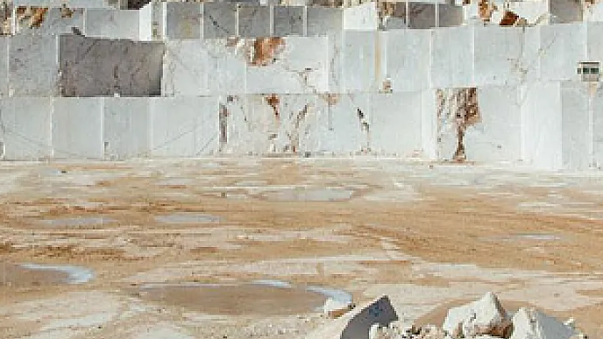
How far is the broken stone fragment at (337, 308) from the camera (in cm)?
369.3
